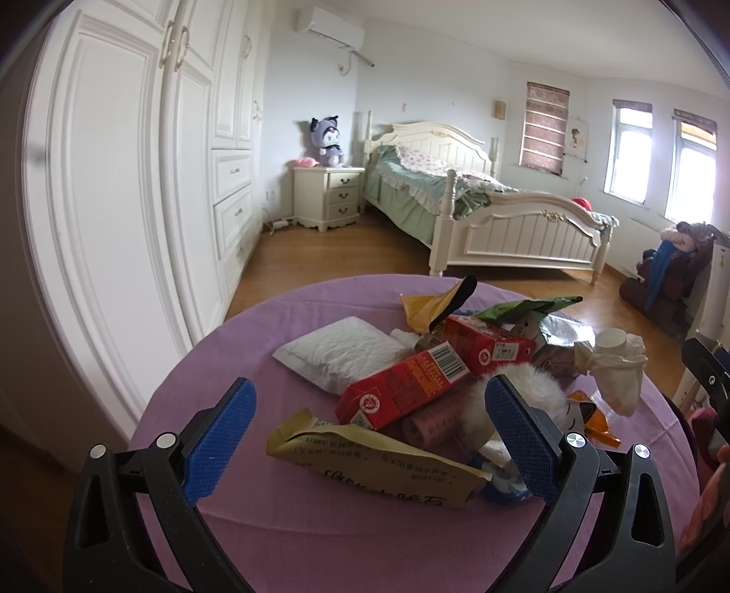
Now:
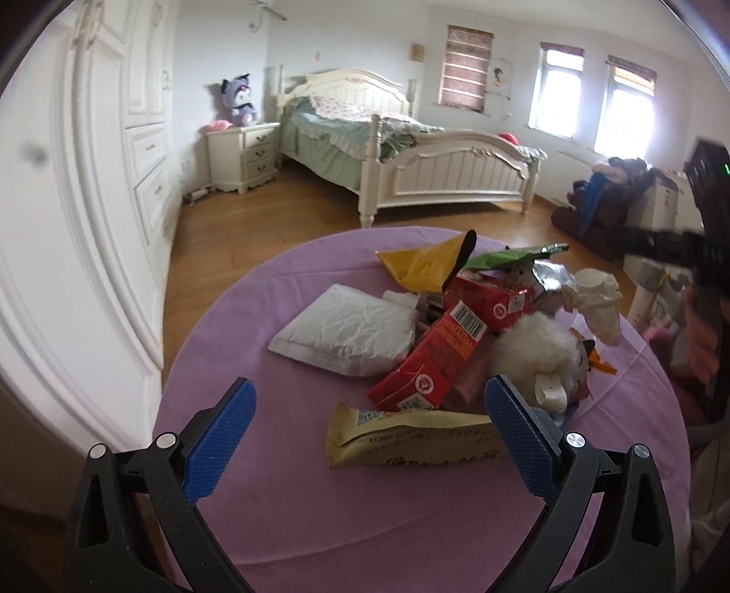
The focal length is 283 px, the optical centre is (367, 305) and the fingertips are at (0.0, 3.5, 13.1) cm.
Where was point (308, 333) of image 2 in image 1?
[305, 349]
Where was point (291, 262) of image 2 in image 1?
[320, 292]
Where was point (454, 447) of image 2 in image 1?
[390, 477]
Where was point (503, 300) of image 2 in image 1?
[489, 346]
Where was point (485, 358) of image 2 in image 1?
[460, 404]
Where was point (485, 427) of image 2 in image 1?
[420, 461]
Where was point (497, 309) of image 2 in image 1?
[482, 355]
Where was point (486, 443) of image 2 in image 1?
[425, 484]
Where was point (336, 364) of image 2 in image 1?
[319, 379]
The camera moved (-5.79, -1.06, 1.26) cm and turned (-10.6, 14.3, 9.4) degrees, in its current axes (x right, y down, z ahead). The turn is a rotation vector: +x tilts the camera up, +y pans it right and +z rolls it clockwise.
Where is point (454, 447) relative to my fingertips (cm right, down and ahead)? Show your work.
Match in image 1: (390, 477)
Lens distortion: large, but it has little effect on this depth
Without the rotation = (390, 477) rotated by (10.6, -14.3, -9.4) degrees = (342, 412)
Parallax in x = 342 - 454 = -112 px
Pixels from centre = 342 - 367 = -25 px
Depth = (focal length · move right - pixels from centre · move ahead) / parallax = (283 · (-5.79) - (-25) · 1.26) / (-112) = (-1638.57 - (-31.5)) / (-112) = -1607.07 / (-112) = 14.3 cm
Right of the camera ≈ 5.1 cm
Down from the camera ≈ 8.1 cm
From the fingertips = (right, down, depth) - fingertips = (5.1, 8.1, 14.3) - (0.0, 3.5, 13.1) = (5.1, 4.6, 1.2) cm
Between the fingers? no
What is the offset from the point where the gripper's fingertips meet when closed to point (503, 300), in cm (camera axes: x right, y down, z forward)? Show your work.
Match in image 1: (489, 346)
Lens distortion: small
Without the rotation = (489, 346) rotated by (10.6, -14.3, -9.4) degrees = (412, 279)
Parallax in x = 412 - 503 = -91 px
Pixels from centre = 412 - 367 = 45 px
Depth = (focal length · move right - pixels from centre · move ahead) / parallax = (283 · (-5.79) - 45 · 1.26) / (-91) = (-1638.57 - 56.7) / (-91) = -1695.27 / (-91) = 18.6 cm
Right of the camera ≈ 9.8 cm
Down from the camera ≈ -0.4 cm
From the fingertips = (right, down, depth) - fingertips = (9.8, -0.4, 18.6) - (0.0, 3.5, 13.1) = (9.8, -3.9, 5.5) cm
Between the fingers? no
